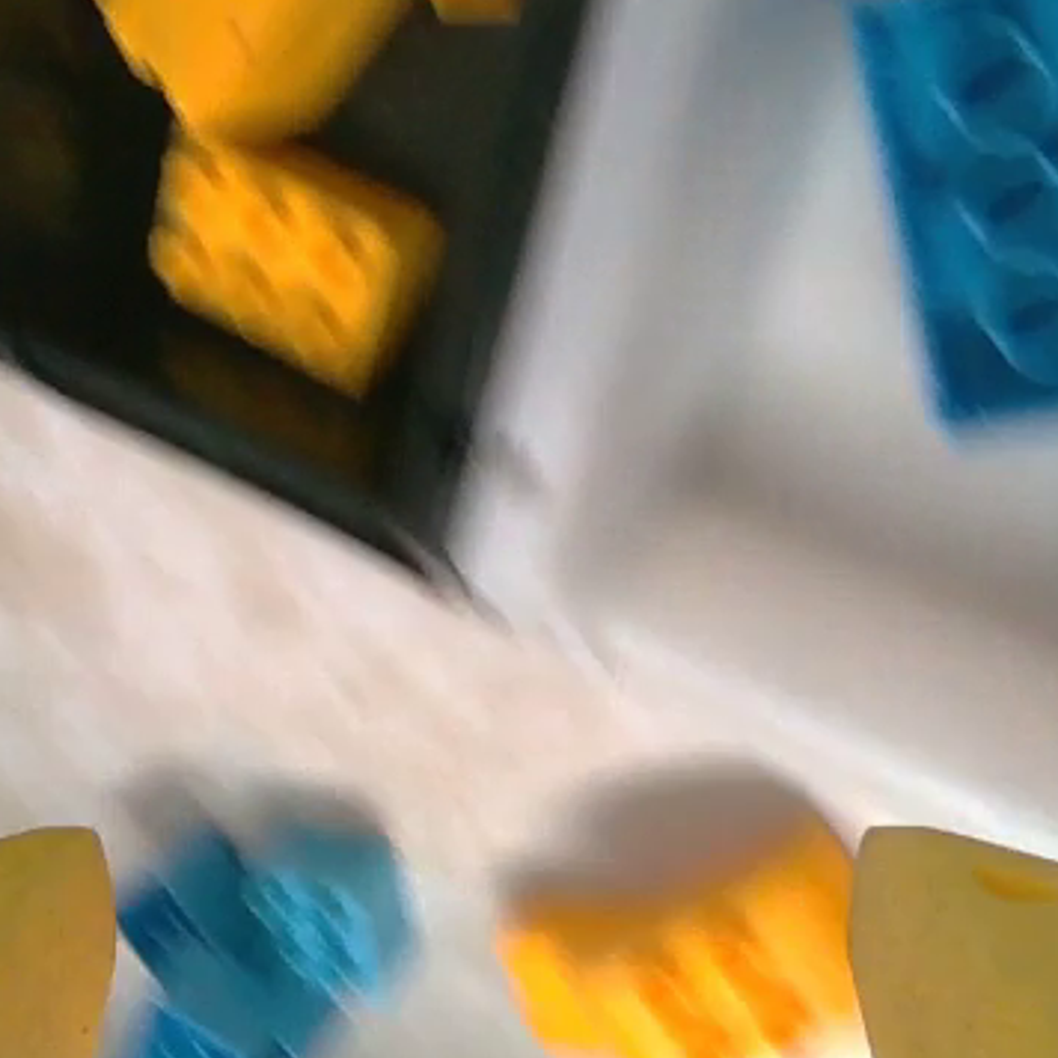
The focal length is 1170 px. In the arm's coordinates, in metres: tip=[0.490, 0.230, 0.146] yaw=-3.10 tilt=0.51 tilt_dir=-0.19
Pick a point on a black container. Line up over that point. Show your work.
Black container: pixel (1, 147)
Where the gripper would land: (830, 429)
Gap right in the picture ≈ -0.136 m
Gap up in the picture ≈ 0.046 m
Picture right, in the arm's axes = (cos(yaw), sin(yaw)) = (cos(-3.10), sin(-3.10)) = (-0.999, -0.042)
Picture up, in the arm's axes = (-sin(yaw), cos(yaw)) = (0.042, -0.999)
Move = gap right × picture right + gap up × picture up = -0.136 × (-0.999, -0.042) + 0.046 × (0.042, -0.999) = (0.138, -0.040) m
Target = tip + move = (0.490, 0.230) + (0.138, -0.040) = (0.628, 0.190) m
Length of the move = √(0.138² + (-0.040)²) = 0.144 m
Already lined up (within 0.02 m)? 0.144 ≥ 0.02, so no
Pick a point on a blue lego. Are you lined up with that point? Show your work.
Blue lego: pixel (991, 66)
Where the gripper would land: (830, 429)
Gap right in the picture ≈ 0.019 m
Gap up in the picture ≈ 0.059 m
Picture right, in the arm's axes = (cos(yaw), sin(yaw)) = (cos(-3.10), sin(-3.10)) = (-0.999, -0.042)
Picture up, in the arm's axes = (-sin(yaw), cos(yaw)) = (0.042, -0.999)
Move = gap right × picture right + gap up × picture up = 0.019 × (-0.999, -0.042) + 0.059 × (0.042, -0.999) = (-0.017, -0.060) m
Target = tip + move = (0.490, 0.230) + (-0.017, -0.060) = (0.473, 0.170) m
Length of the move = √((-0.017)² + (-0.060)²) = 0.062 m
Lined up (within 0.02 m)? 0.062 ≥ 0.02, so no
